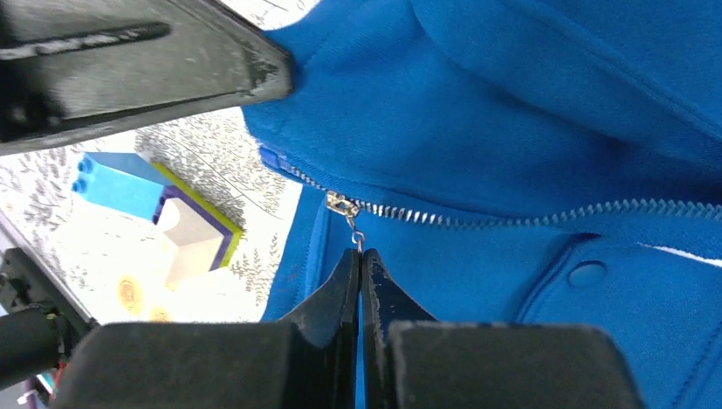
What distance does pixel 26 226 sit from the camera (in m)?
0.385

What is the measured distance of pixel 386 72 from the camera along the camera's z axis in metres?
0.123

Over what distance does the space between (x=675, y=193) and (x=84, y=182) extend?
328 millimetres

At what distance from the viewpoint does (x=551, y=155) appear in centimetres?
13.0

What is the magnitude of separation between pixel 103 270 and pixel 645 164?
402mm

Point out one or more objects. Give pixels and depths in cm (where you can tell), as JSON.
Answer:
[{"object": "zipper", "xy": [515, 222]}, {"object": "slider", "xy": [340, 204]}, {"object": "jacket", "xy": [513, 100], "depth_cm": 12.5}, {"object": "floral table", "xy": [85, 258], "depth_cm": 35.1}, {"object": "snap", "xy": [587, 273], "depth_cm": 16.1}]

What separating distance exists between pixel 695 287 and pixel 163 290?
0.342 meters

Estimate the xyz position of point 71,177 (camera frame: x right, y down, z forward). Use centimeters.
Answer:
(-26.8, -2.5, 34.7)

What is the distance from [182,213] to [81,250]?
17.9 cm

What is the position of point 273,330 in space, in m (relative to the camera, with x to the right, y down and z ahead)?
(-0.008, 0.011, 0.034)

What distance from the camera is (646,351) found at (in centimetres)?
15.6

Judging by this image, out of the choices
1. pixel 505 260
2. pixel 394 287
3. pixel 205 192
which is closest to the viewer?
pixel 394 287

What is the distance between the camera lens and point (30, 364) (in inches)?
13.09

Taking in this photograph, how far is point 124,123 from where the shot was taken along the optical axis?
0.361 feet

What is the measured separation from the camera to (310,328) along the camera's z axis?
73 mm

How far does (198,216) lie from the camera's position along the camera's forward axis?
0.259 metres

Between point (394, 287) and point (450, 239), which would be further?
point (450, 239)

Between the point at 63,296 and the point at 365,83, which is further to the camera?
the point at 63,296
